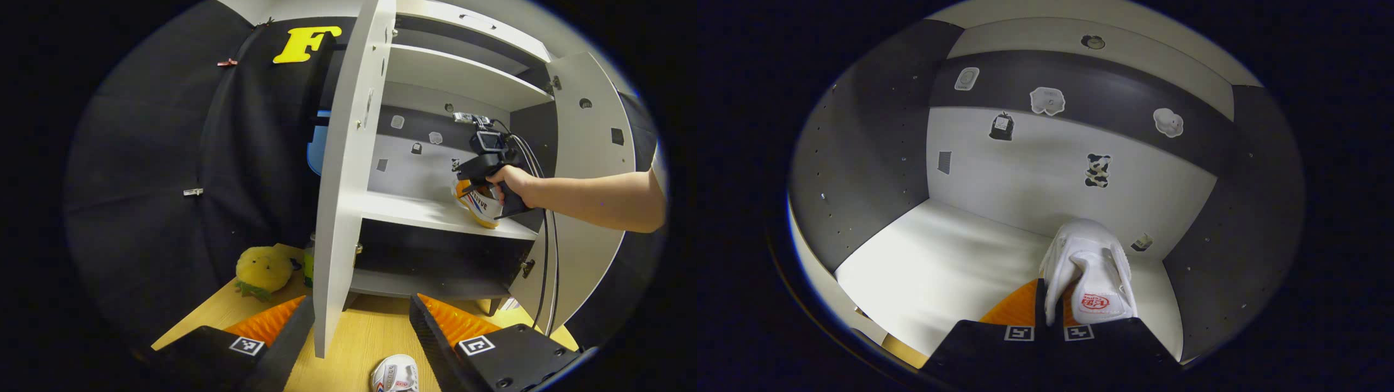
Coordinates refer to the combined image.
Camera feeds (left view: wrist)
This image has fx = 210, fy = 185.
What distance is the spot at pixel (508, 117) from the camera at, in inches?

20.7in or so.

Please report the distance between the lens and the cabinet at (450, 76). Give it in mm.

The camera is 434mm from the cabinet at (450, 76).

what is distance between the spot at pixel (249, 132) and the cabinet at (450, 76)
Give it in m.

Looks like 0.758m.

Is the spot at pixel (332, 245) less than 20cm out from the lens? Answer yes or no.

yes

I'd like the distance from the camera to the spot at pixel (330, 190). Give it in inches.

About 5.5in.

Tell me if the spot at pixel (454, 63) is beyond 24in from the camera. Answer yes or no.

no

